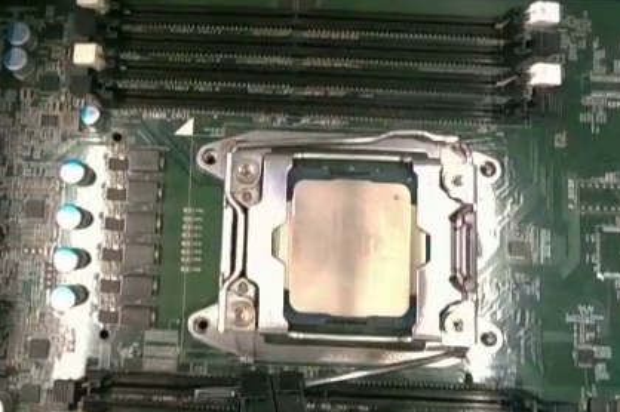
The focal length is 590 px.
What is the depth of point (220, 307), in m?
0.190
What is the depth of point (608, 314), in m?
0.193
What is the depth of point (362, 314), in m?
0.186
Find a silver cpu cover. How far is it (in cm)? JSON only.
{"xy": [340, 246], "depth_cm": 18.9}
